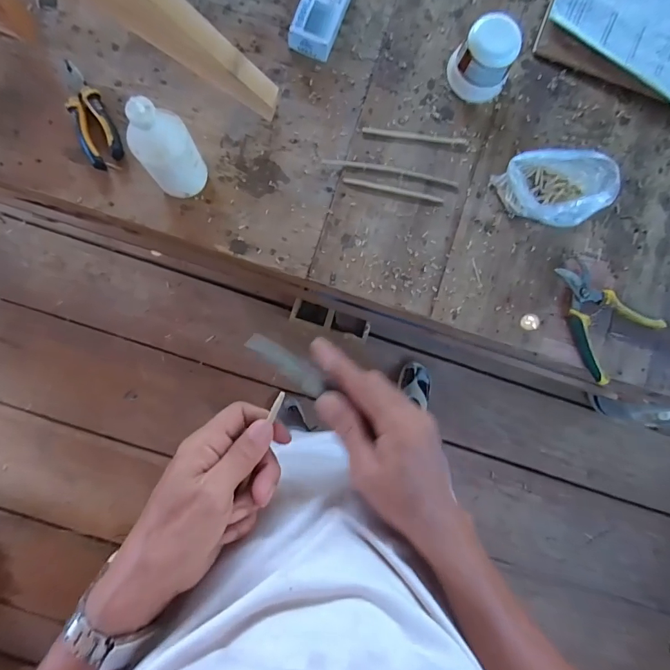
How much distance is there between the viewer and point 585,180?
597mm

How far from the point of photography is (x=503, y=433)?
4.488 feet

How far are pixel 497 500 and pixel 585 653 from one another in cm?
64.3

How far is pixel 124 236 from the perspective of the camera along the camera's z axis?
1.268m

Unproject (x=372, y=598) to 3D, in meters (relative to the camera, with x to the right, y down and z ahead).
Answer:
(0.025, 0.171, 0.262)

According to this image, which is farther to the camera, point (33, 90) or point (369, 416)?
point (33, 90)

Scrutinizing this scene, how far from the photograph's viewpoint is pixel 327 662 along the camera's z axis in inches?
9.21

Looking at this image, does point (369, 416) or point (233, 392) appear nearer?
point (369, 416)

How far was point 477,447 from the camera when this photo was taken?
1.355 meters

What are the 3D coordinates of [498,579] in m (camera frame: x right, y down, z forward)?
(0.128, 0.191, 0.314)

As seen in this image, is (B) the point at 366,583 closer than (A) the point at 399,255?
Yes

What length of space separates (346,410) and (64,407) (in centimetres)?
136.5

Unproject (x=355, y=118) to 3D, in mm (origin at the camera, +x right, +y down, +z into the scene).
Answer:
(32, -340, 633)

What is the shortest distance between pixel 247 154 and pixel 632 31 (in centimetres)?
64.9

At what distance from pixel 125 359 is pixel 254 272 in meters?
0.517

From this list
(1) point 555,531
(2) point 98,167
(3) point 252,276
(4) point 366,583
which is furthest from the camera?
(1) point 555,531

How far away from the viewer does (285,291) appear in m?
1.283

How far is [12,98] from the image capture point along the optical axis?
613 millimetres

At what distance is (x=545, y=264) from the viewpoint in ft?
2.075

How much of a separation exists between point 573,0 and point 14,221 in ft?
5.262

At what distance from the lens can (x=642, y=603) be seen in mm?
1394

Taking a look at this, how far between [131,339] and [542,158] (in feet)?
4.075

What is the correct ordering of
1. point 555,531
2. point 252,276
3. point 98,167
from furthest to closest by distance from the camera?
point 555,531, point 252,276, point 98,167
